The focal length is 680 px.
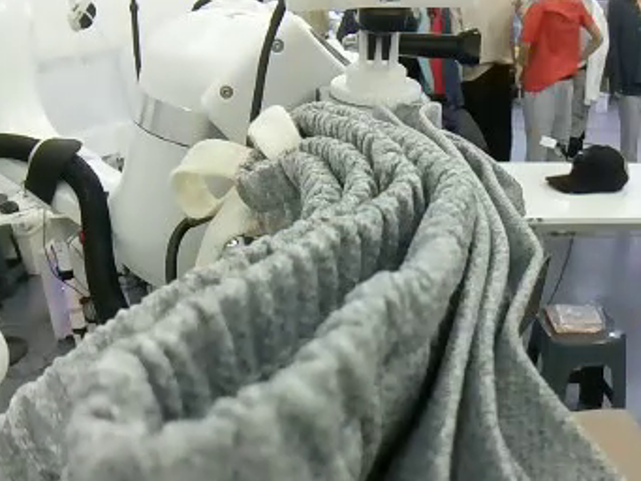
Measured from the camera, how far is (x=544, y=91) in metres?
3.627

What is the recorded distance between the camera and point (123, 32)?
2.363m

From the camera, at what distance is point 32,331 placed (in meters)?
3.135

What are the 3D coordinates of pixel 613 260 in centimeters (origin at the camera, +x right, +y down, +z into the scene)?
(156.3, 8.2, 343.3)

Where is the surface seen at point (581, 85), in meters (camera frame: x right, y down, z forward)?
(1.537, -0.970, 3.848)

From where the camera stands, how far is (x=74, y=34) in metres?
2.371

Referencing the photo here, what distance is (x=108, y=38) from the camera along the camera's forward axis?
7.767 feet

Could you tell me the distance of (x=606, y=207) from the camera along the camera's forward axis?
170.0cm

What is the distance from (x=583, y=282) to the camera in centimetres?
320.5

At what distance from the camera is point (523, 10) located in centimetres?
367.8
